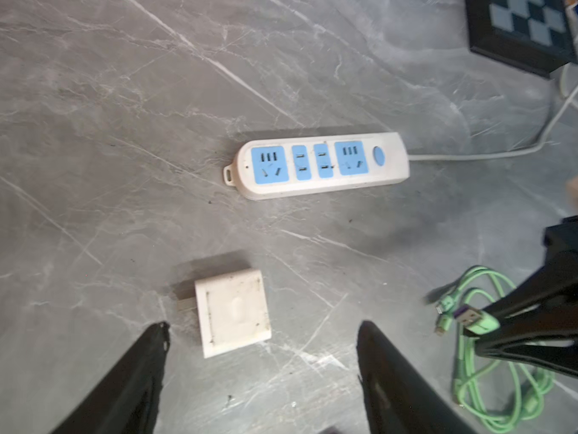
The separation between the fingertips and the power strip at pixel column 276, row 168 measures 189 mm.
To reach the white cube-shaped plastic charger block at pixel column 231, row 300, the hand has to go left.
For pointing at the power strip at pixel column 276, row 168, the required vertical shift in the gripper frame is down.
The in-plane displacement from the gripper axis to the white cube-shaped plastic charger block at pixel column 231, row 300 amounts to 27 mm left and 102 mm down.
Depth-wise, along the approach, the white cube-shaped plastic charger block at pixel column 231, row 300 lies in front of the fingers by 103 mm.
